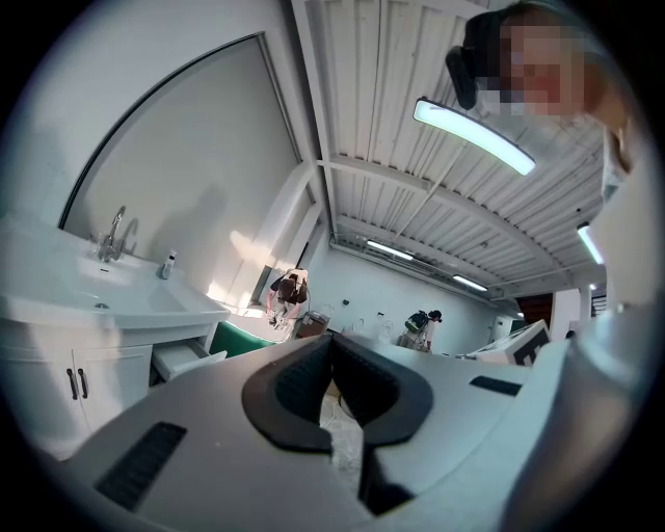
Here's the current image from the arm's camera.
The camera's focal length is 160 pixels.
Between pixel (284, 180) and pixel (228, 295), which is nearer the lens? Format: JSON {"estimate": "pixel (228, 295)"}
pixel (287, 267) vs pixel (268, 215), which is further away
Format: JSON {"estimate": "pixel (287, 267)"}
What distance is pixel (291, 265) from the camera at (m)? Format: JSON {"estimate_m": 2.45}
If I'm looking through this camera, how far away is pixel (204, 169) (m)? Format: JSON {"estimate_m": 0.77}
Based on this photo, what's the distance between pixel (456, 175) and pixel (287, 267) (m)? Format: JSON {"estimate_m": 2.60}
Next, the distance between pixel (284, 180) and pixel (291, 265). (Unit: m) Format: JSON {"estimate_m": 1.28}
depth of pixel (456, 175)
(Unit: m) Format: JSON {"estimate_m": 1.34}
